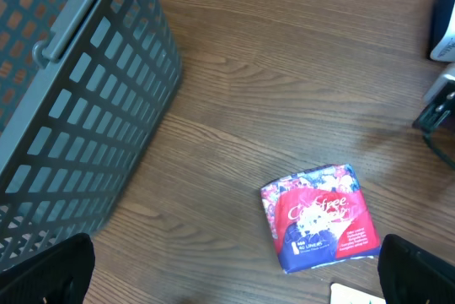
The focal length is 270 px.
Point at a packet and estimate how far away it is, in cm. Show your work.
Position in the image: (313, 203)
Endpoints: (271, 232), (365, 205)
Apparent size = sqrt((365 - 271)**2 + (232 - 205)**2) = 98 px
True size ~ 12.7 cm
Depth = focal length * true size / apparent size = 270 * 12.7 / 98 = 35.0 cm
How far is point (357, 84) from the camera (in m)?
0.432
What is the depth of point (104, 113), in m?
0.297
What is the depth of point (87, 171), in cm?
31.7
